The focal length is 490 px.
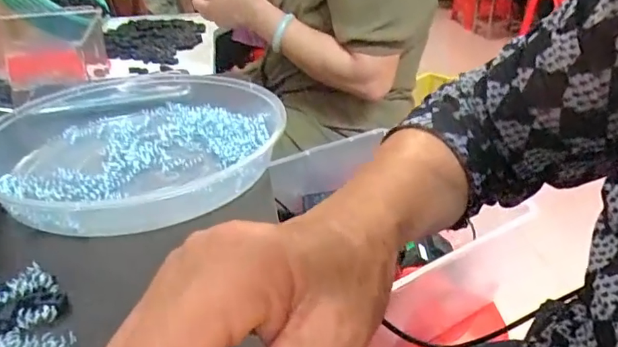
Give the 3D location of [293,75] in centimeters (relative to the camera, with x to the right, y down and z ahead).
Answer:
(-2.7, -18.8, 95.1)

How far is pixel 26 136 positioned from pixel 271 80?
54.4cm

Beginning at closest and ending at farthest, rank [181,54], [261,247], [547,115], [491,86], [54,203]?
[261,247] → [547,115] → [491,86] → [54,203] → [181,54]

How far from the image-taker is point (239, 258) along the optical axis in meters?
0.143

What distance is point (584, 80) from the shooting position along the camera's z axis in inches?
9.45

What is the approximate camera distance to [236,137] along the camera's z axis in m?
0.442

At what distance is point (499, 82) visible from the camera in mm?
291

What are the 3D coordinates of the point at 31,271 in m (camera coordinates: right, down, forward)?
(-0.157, 0.056, 0.293)

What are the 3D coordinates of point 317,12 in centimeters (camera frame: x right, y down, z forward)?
(1.6, -27.2, 83.5)

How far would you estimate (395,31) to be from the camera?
2.561ft

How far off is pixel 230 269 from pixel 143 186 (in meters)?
0.271

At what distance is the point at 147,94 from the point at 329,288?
0.444 meters

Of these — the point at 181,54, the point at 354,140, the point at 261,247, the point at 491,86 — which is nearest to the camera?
the point at 261,247

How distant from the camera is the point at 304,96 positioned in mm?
957

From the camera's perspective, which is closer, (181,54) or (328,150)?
(328,150)

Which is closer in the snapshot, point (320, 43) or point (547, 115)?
point (547, 115)

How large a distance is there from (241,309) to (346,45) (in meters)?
0.679

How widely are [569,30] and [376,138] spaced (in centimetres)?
53.4

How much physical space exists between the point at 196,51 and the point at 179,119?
68.1 cm

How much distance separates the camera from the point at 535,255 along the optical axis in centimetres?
62.0

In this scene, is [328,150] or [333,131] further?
[333,131]

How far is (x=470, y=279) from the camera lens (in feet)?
1.998

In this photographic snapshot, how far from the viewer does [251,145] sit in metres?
0.430
